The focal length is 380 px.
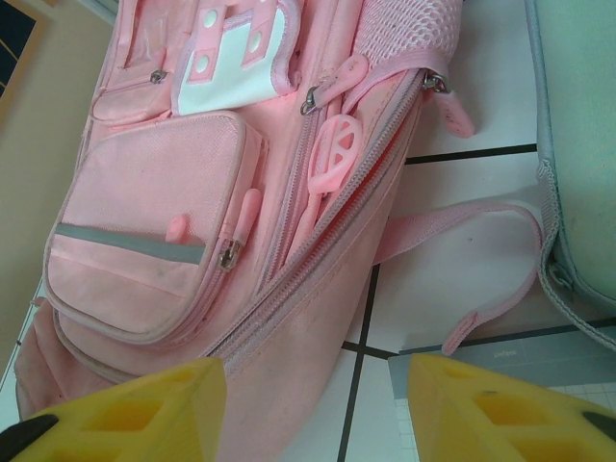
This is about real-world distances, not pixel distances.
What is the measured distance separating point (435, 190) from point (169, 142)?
0.175 m

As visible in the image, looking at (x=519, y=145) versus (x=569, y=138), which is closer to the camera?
(x=569, y=138)

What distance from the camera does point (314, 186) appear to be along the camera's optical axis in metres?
0.173

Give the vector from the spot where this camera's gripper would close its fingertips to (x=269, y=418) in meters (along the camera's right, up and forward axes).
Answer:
(-0.018, -0.045, 0.071)

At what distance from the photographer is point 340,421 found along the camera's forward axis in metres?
0.180

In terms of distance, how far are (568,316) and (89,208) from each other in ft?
1.042

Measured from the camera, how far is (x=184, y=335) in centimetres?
20.1

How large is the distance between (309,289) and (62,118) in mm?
586

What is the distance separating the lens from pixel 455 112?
0.540 feet

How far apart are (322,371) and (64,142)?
571 mm

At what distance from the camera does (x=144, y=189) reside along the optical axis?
25.7cm

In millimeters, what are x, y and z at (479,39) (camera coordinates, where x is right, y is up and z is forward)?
(90, 102, 197)

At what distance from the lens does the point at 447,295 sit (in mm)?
167

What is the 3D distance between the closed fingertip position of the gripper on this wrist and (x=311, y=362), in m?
0.072

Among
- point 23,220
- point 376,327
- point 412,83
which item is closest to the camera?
point 412,83

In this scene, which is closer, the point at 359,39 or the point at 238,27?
the point at 359,39

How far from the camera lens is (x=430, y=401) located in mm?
77

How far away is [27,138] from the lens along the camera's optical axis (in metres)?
0.532

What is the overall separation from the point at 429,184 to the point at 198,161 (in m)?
0.134

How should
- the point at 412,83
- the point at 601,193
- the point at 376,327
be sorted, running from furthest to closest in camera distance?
the point at 376,327
the point at 412,83
the point at 601,193

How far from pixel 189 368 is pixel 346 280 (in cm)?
8.3

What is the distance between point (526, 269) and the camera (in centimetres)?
15.1

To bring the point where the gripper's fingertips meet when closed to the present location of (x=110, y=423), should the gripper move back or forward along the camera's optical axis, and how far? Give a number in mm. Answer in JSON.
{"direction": "back", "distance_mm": 24}

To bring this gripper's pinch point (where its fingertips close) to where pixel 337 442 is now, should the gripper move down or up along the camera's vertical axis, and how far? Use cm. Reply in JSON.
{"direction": "down", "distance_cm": 6.3}

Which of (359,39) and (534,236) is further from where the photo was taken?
(359,39)

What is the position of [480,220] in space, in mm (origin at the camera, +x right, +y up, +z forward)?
(77, 6, 168)

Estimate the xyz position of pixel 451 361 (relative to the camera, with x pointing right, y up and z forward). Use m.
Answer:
(0.032, -0.028, 0.084)
